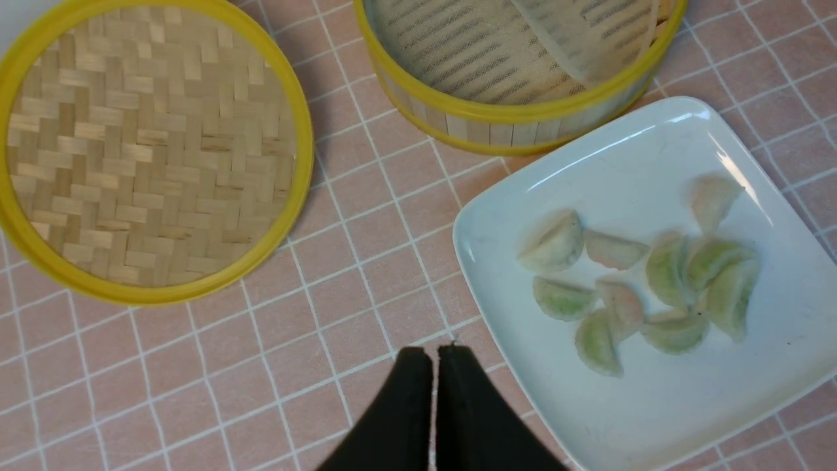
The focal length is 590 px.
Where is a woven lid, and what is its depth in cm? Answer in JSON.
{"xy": [152, 146], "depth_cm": 50.1}
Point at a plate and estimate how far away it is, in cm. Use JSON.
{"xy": [632, 422], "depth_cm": 42.2}
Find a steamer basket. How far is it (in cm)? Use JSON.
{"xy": [492, 129], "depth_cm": 45.0}
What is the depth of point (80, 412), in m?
0.473
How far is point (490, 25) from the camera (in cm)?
49.4
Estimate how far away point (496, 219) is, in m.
0.466
